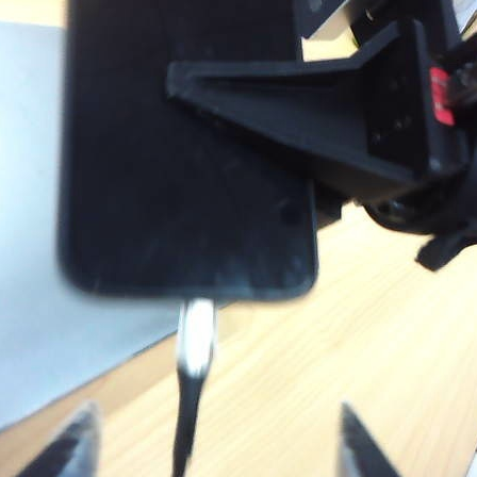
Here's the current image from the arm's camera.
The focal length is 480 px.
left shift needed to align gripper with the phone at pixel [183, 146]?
yes
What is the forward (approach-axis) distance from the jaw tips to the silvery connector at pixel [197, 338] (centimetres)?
4
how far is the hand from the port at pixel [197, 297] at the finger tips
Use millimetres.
44
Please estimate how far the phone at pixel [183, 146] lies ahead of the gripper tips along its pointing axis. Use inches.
3
